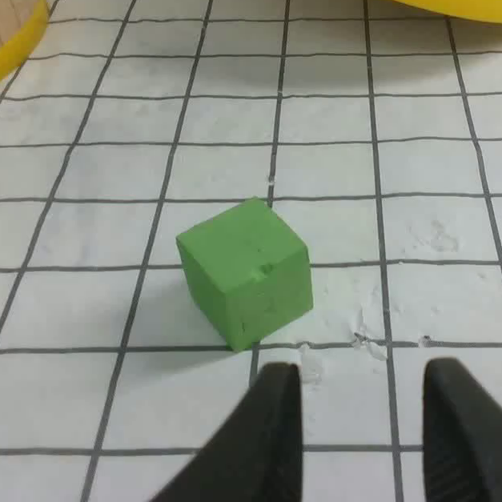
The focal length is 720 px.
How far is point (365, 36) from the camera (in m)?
0.42
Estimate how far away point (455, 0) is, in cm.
36.1
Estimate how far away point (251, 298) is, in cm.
24.5
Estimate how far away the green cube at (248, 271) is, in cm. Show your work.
Physical size ~ 4.7 cm
Opposite edges: (215, 216), (282, 326)
Size in the image = sqrt((282 - 215)**2 + (326 - 216)**2) = 129 px
Depth = focal length * physical size / size in the image = 720 * 4.7 / 129 = 26.2 cm
